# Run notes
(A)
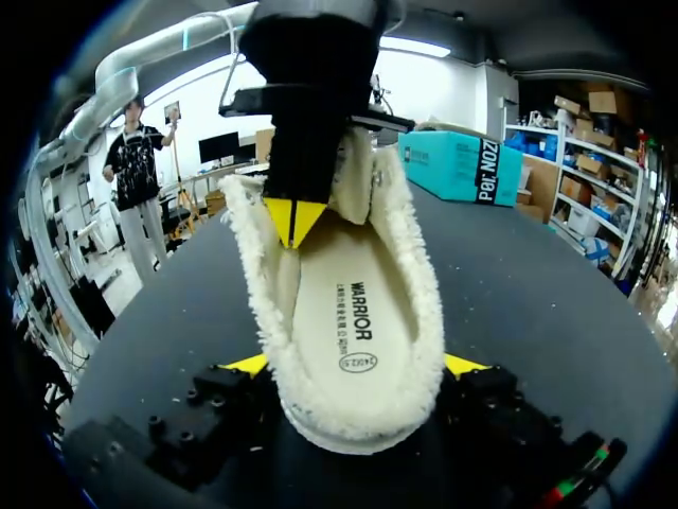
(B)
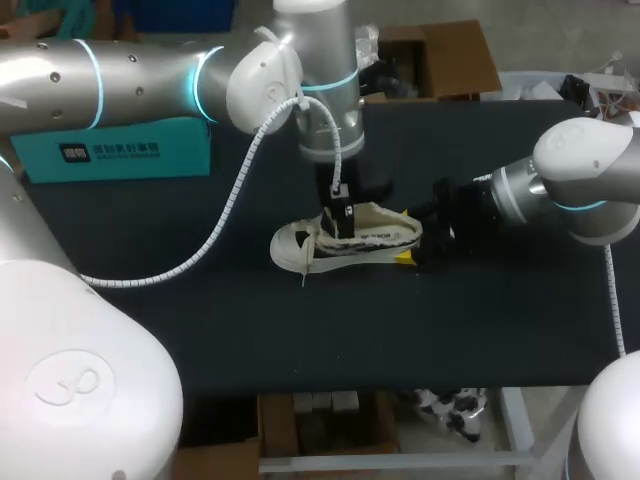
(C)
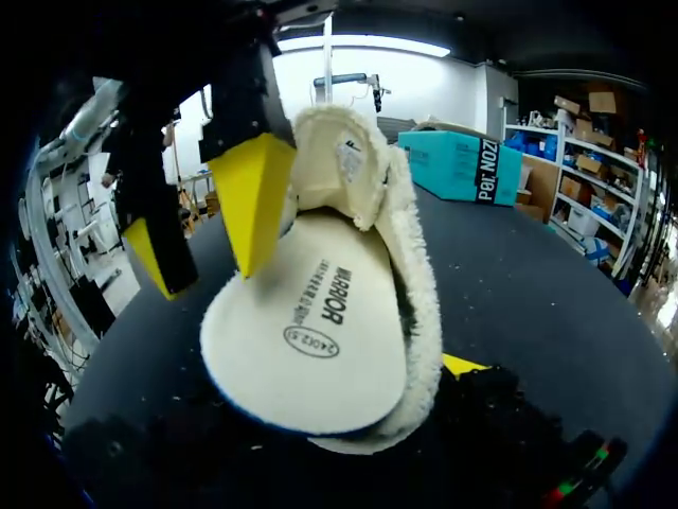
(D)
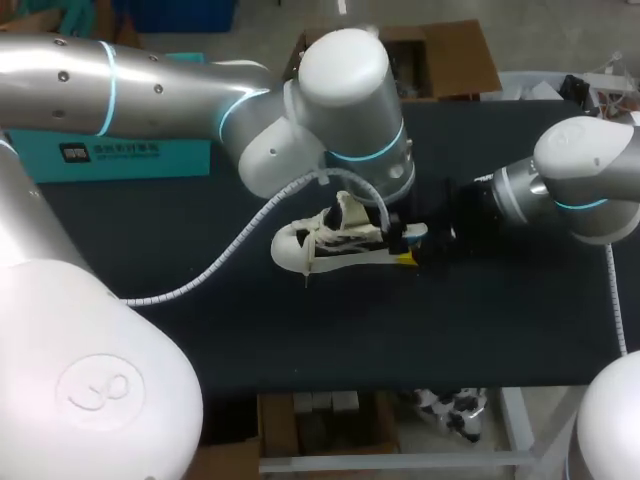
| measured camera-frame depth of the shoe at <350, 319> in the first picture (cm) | 11.5 |
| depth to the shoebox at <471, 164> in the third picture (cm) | 37.4 |
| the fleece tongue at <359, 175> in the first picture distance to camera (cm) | 13.5 |
